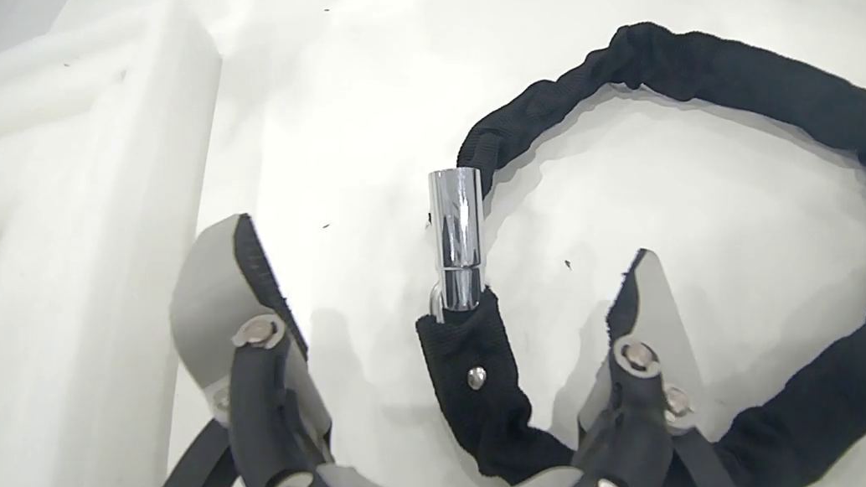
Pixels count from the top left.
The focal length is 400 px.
In real life, the chrome cylinder is about 1.9 inches long.
Side to side, the width of the chrome cylinder is about 0.6 inches.
The camera sees the chrome cylinder at a depth of 5.4 inches.
